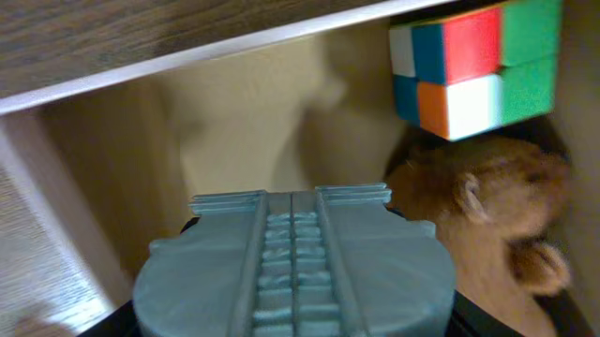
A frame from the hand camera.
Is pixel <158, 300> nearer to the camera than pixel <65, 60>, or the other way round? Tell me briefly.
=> Pixel <158, 300>, I think.
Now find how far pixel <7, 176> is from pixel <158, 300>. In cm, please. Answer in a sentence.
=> My estimate is 17.1 centimeters.
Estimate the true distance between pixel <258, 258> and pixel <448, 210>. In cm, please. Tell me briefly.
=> ~10.2 centimeters
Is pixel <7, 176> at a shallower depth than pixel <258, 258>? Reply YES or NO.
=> NO
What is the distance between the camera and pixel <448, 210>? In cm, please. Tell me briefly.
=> Approximately 13.6 centimeters.
